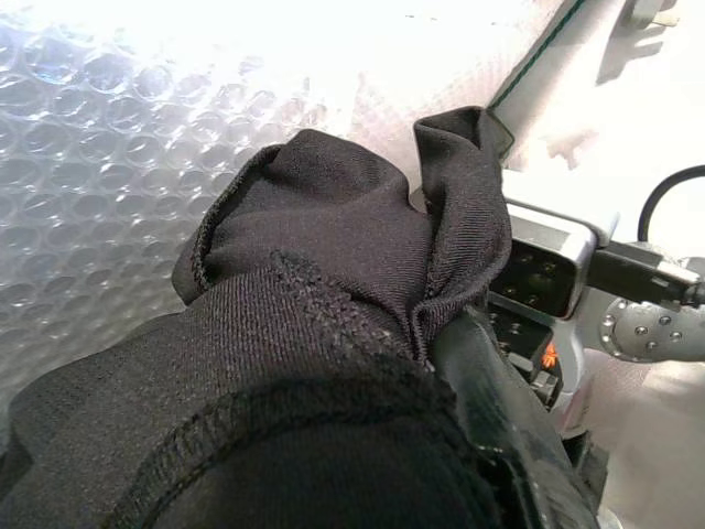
is the point at [253, 252] more distant from the lens than the point at [281, 374]
Answer yes or no. Answer: yes
Estimate the distance between the camera and the point at [223, 427]. In meters, please. Answer in a sentence. Answer: The distance from the camera to the point at [223, 427] is 0.060 metres.
What depth would a depth sensor at the camera report for the point at [543, 315]? In meters, please. Answer in a sentence. Answer: The scene depth at the point at [543, 315] is 0.173 metres.
What is the depth value of the point at [339, 477]? In meters, please. Answer in a sentence. Answer: From the lens, the point at [339, 477] is about 0.060 metres away.
i need the depth for the point at [64, 414]
In meters, please. Answer in a sentence. Answer: Seen from the camera, the point at [64, 414] lies at a depth of 0.076 metres.
